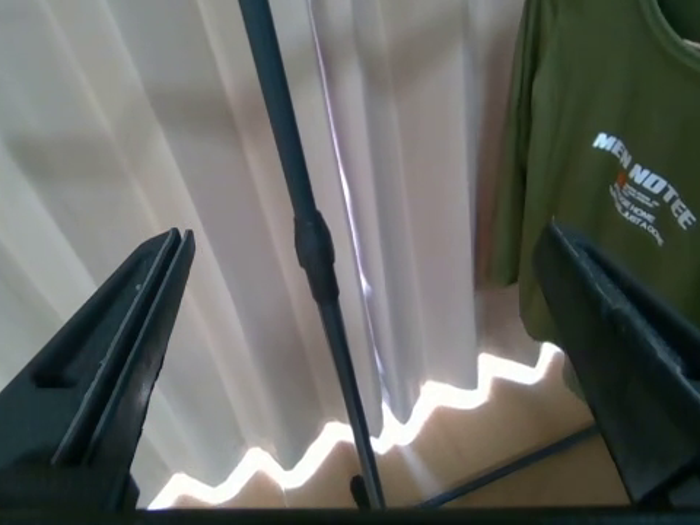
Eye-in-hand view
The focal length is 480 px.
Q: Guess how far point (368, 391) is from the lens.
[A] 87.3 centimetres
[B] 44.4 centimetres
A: A
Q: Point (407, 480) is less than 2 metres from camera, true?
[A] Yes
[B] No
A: A
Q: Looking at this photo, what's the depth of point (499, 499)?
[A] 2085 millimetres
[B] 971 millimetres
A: B
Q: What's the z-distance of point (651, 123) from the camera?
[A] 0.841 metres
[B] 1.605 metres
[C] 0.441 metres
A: C
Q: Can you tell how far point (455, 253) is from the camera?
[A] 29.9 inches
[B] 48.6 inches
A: A
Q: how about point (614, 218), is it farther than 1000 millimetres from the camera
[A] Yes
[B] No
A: B
